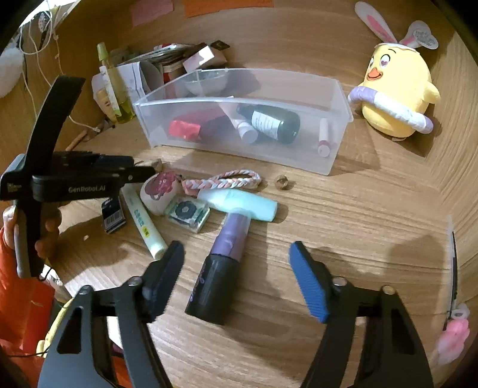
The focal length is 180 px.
Prompt: Now find how far the purple-and-black bottle near (221, 263) is from the white tube near (143, 221). Roughly is fine. Write numbers in words.
Response: Three inches.

Prompt: For a two-finger grasp, how wide is the purple-and-black bottle near (221, 263)? Roughly is fine. Write numbers in words.
Response: One inch.

Prompt: Measure the dark bottle near (272, 121) to the small patterned box near (187, 212), straight line. Roughly is fine. Write numbers in words.
Response: Four inches.

Prompt: So how far away from us is the purple-and-black bottle near (221, 263) in this picture? Roughly is fine. Write numbers in words.
Response: Four inches.

